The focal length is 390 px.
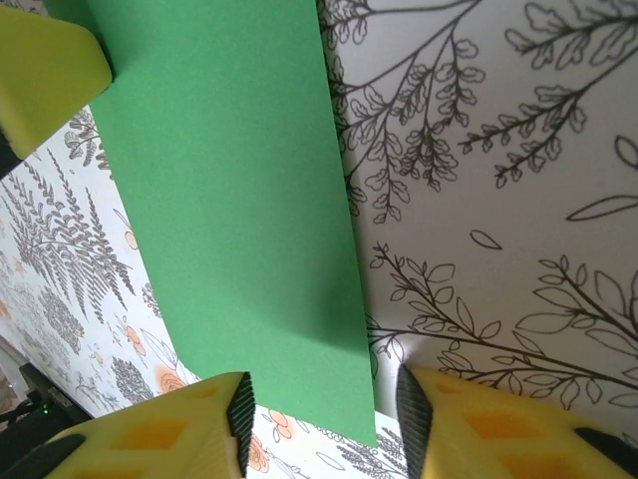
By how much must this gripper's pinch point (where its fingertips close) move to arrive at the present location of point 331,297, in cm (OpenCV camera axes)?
(0.1, -2.1, 0.4)

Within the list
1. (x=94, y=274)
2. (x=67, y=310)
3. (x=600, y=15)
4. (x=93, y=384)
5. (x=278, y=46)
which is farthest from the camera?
(x=93, y=384)

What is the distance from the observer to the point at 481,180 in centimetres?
6.5

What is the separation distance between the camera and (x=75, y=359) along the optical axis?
0.293 metres

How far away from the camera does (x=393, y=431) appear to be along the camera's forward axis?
0.105 m

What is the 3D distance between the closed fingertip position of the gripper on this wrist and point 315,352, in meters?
0.017

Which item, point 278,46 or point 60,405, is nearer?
point 278,46

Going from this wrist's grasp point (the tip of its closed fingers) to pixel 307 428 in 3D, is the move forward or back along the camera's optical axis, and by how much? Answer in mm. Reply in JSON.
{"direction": "forward", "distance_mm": 37}

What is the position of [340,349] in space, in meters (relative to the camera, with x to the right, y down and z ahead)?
(0.005, 0.029, 0.103)

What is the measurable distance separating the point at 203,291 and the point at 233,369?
0.033 meters

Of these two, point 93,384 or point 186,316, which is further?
point 93,384

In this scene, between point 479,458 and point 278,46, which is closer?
point 479,458

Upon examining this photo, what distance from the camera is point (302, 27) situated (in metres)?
0.072

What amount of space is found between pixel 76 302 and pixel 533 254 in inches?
9.84

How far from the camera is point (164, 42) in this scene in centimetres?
9.6

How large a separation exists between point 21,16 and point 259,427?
146 mm

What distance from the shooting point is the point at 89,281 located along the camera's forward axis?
0.661 feet

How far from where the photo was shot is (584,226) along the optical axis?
0.058 metres

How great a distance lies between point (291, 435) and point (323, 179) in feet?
0.329

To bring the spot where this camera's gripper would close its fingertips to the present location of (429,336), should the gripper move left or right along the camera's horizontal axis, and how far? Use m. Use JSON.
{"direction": "right", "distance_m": 0.022}

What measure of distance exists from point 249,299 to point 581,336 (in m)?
0.085

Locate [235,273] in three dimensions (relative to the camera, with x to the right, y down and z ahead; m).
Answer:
(-0.026, 0.010, 0.117)

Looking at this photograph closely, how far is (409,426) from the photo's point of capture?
0.084m

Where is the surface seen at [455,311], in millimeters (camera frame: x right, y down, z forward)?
(27, 15, 78)

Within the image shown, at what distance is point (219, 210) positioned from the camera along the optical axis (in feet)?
0.360

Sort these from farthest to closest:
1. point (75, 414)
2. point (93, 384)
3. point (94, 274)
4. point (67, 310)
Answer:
point (75, 414)
point (93, 384)
point (67, 310)
point (94, 274)
